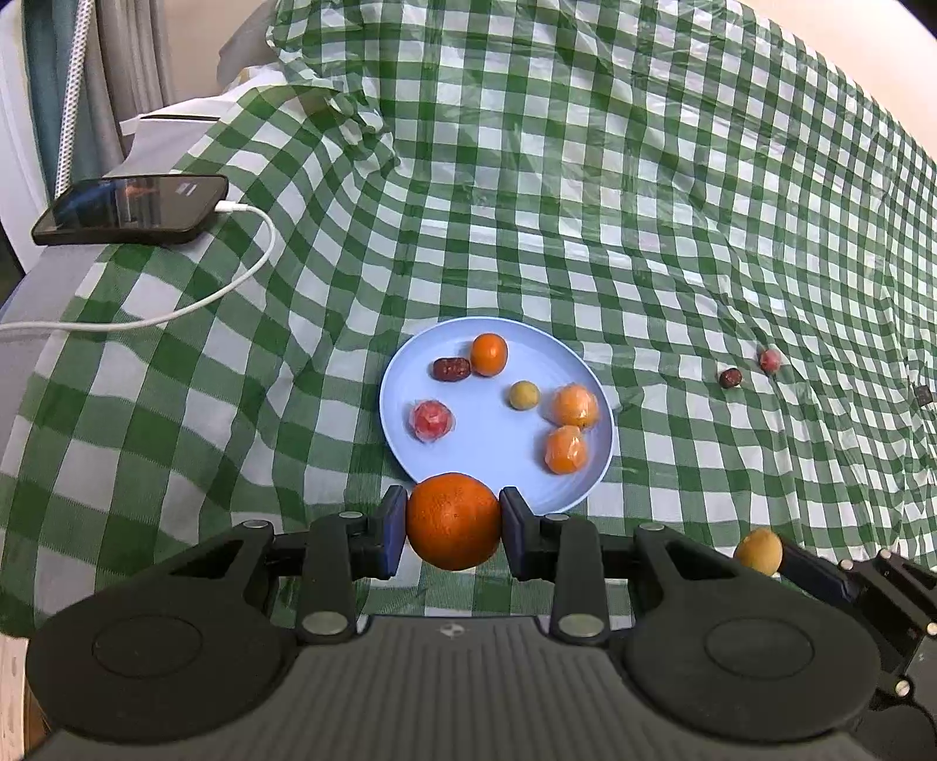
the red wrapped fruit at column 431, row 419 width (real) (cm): 3.3
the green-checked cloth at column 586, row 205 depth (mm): 552
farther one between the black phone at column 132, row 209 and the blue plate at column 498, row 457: blue plate
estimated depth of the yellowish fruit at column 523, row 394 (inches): 14.4
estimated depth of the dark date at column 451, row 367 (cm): 37.3
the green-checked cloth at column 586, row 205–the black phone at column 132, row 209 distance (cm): 54.2
